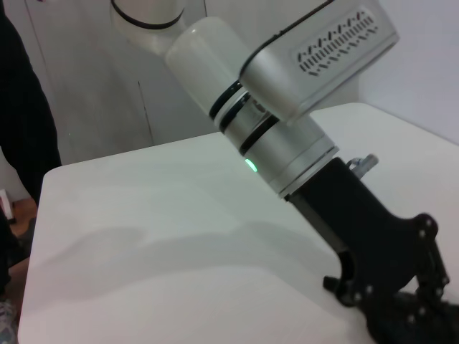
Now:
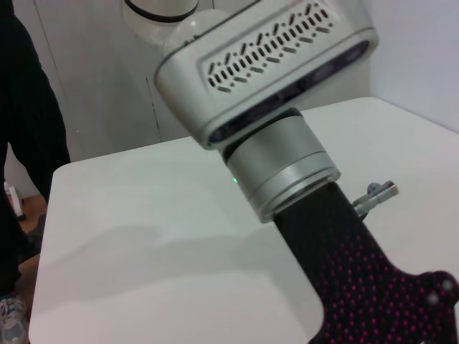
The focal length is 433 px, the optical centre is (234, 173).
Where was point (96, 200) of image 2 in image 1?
[86, 202]
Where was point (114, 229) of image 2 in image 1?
[104, 231]
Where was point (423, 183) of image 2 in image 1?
[408, 187]
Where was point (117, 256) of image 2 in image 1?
[106, 258]
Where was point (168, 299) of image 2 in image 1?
[157, 300]
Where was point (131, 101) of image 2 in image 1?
[123, 105]
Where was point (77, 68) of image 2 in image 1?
[69, 72]
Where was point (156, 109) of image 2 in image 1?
[148, 113]
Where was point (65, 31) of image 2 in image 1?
[58, 35]
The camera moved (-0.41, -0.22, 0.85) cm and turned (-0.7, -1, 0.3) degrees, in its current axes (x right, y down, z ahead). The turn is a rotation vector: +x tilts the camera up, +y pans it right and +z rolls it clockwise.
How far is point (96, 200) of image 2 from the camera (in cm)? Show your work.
Match in image 1: (86, 202)
Lens distortion: small
Corrected for the turn = (86, 202) rotated by (0.7, 1, -0.3) degrees = (95, 197)
Shift in y = 197 - 200 = -3 px, too small to triangulate
Depth ≈ 59.5 cm
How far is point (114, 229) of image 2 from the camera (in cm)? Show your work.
Match in image 1: (104, 231)
Lens distortion: small
Corrected for the turn = (104, 231) rotated by (0.7, 1, -0.3) degrees = (113, 226)
Shift in y = 226 - 229 = -3 px, too small to triangulate
Depth ≈ 52.6 cm
